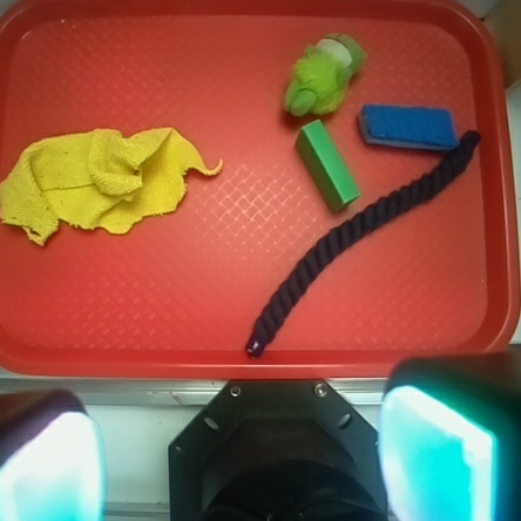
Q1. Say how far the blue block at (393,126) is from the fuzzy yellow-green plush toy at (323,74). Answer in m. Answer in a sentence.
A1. Going straight from the blue block at (393,126) to the fuzzy yellow-green plush toy at (323,74) covers 0.062 m.

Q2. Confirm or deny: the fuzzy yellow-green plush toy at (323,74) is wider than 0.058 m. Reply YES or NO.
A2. NO.

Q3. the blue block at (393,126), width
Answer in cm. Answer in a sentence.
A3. The breadth of the blue block at (393,126) is about 2.9 cm.

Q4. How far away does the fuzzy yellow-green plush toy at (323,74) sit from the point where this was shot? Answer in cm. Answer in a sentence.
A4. The depth of the fuzzy yellow-green plush toy at (323,74) is 26.1 cm.

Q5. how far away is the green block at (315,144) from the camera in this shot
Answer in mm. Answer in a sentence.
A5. In this image, the depth of the green block at (315,144) is roughly 262 mm.

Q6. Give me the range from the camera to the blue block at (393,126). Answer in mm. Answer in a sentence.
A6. The z-distance from the camera to the blue block at (393,126) is 273 mm.

